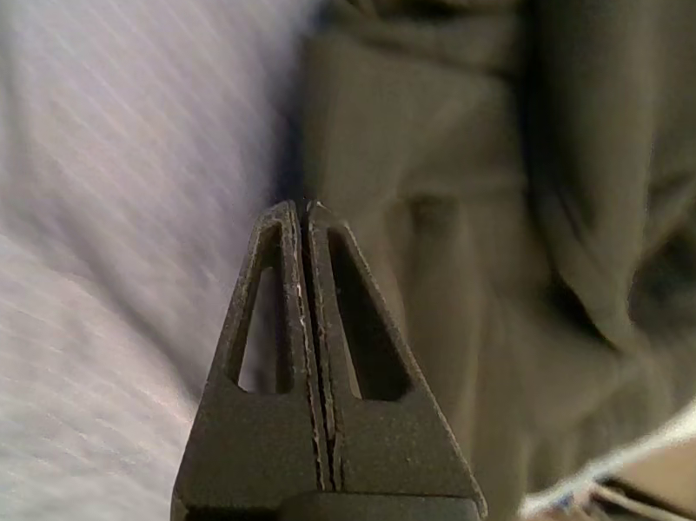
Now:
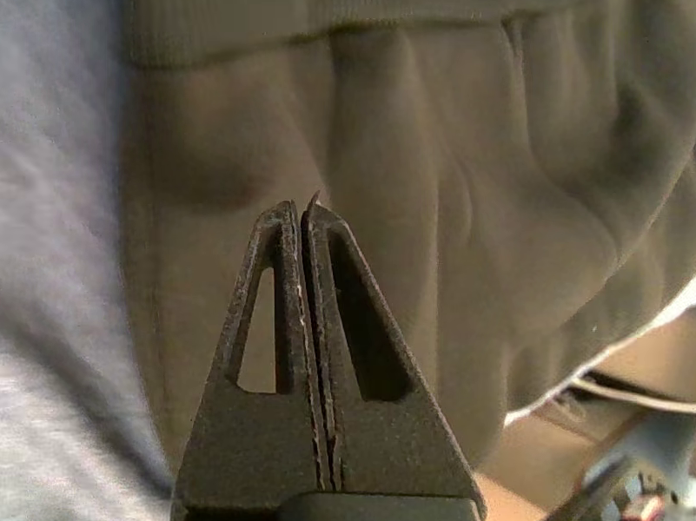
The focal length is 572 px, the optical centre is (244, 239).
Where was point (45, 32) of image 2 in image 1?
[234, 192]
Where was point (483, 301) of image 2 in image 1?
[512, 398]
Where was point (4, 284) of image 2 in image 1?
[186, 353]
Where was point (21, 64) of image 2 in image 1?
[218, 211]
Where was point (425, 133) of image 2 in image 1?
[475, 269]
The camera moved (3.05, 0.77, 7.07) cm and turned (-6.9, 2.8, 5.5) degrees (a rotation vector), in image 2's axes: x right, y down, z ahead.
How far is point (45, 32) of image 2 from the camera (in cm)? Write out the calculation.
Same point in image 1: (234, 192)
Lens distortion: small
With the camera's turn undone = (234, 192) rotated by (6.9, -2.8, -5.5) degrees = (198, 124)
Parallax in x = 198 - 45 = 153 px
Pixels from centre = 198 - 244 = -46 px
Depth = (focal length * move right - pixels from centre * move ahead) / parallax = (572 * 3.05 - (-46) * 7.07) / 153 = (1744.6 - (-325.22)) / 153 = 2069.82 / 153 = 13.5 cm
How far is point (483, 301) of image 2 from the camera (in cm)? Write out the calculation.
Same point in image 1: (512, 398)
Lens distortion: small
With the camera's turn undone = (512, 398) rotated by (6.9, -2.8, -5.5) degrees = (483, 300)
Parallax in y = 300 - 301 = -1 px, too small to triangulate
Depth ~ 20.1 cm
